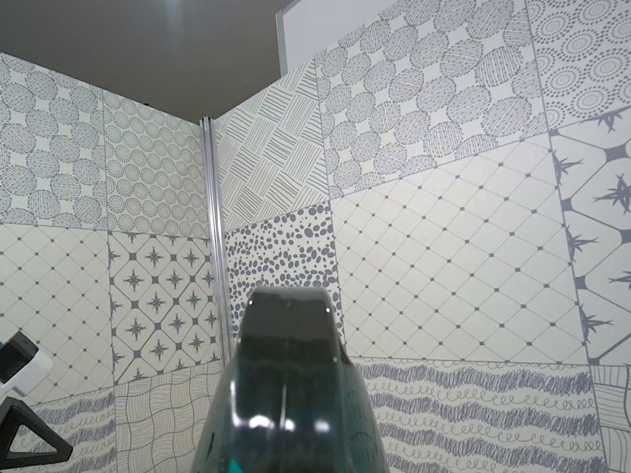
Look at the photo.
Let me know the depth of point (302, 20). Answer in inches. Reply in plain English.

About 48.7 inches.

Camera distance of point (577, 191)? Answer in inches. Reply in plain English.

Point (577, 191) sits about 23.4 inches away.

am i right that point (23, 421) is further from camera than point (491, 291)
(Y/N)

N.

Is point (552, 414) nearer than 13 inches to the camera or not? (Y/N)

N.

